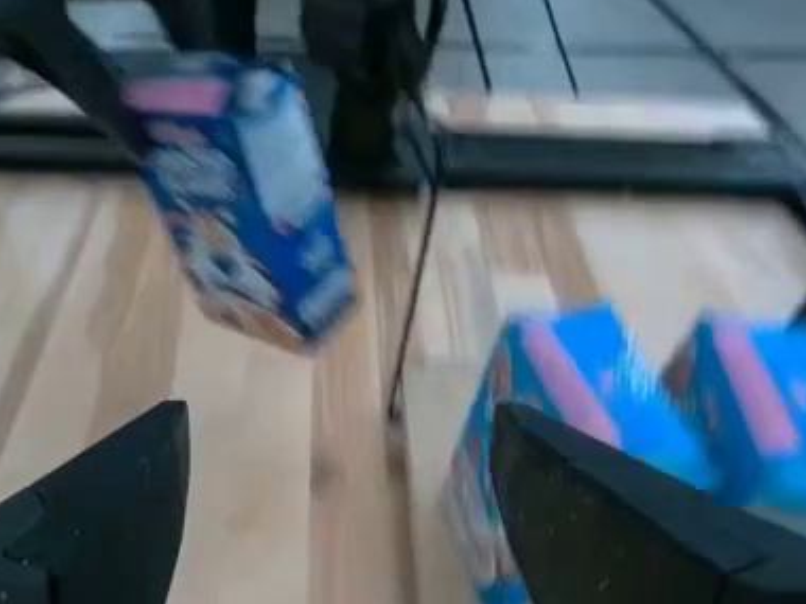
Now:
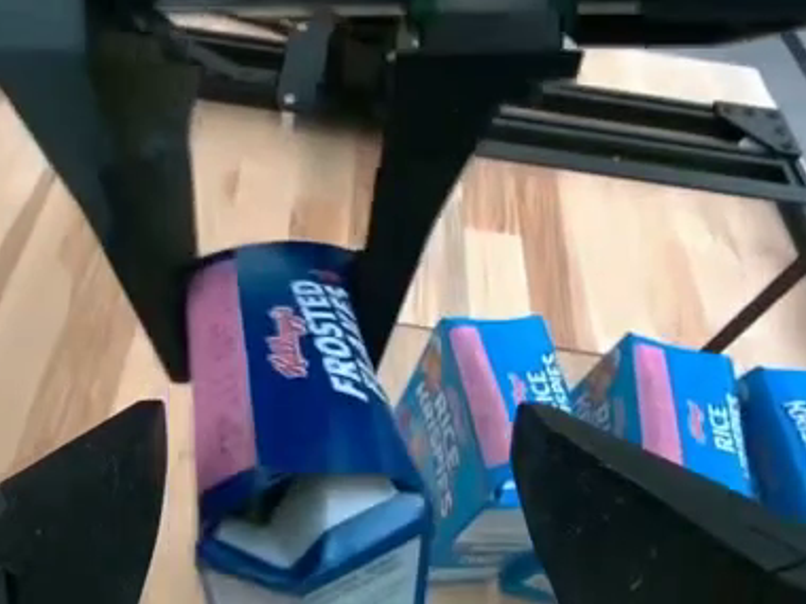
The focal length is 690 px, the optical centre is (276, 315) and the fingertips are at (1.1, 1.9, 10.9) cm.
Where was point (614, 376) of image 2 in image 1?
[696, 364]
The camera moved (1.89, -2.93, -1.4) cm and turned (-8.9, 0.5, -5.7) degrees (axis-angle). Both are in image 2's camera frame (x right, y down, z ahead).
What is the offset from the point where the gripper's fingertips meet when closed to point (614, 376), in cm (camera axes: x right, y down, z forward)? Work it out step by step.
Same point in image 1: (696, 364)
Lens distortion: small
With the camera's turn undone = (696, 364) rotated by (8.9, -0.5, 5.7) degrees = (685, 298)
Disparity in y = 298 - 376 = -78 px
Pixels from centre = 298 - 315 = -17 px
Depth = (focal length × move down - pixels from centre × move ahead) / disparity = (690 × (-2.93) - (-17) × (-1.4)) / (-78) = (-2021.7 - 23.8) / (-78) = -2045.5 / (-78) = 26.2 cm
Right of the camera = (x - centre x) × depth / focal length = (614 - 276) × 26.2 / 690 = 12.8 cm
Down from the camera = (y - centre y) × depth / focal length = (376 - 315) × 26.2 / 690 = 2.3 cm
Offset = (right, down, depth) - fingertips = (12.8, 2.3, 26.2) - (1.1, 1.9, 10.9) = (11.7, 0.4, 15.3) cm
Between the fingers? no
